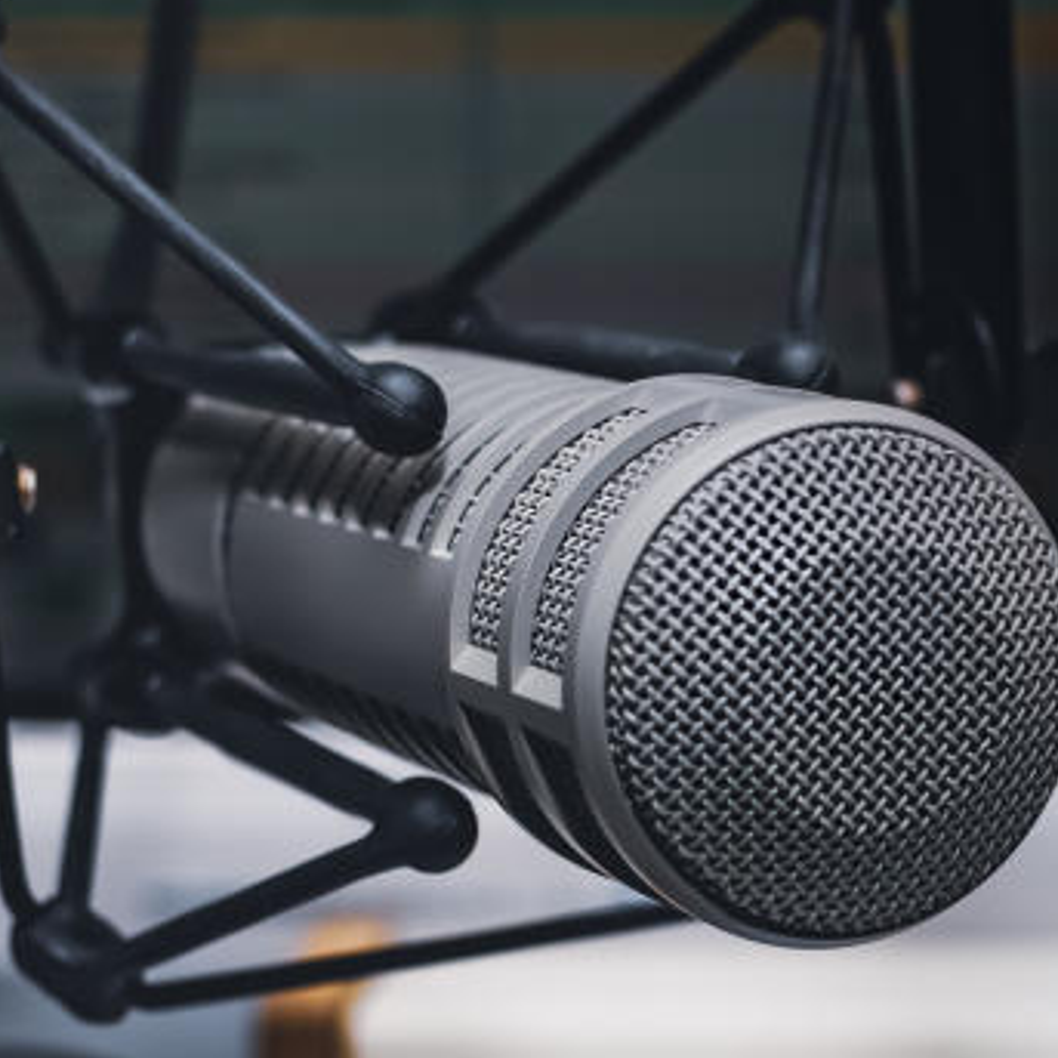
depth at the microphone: 536 millimetres
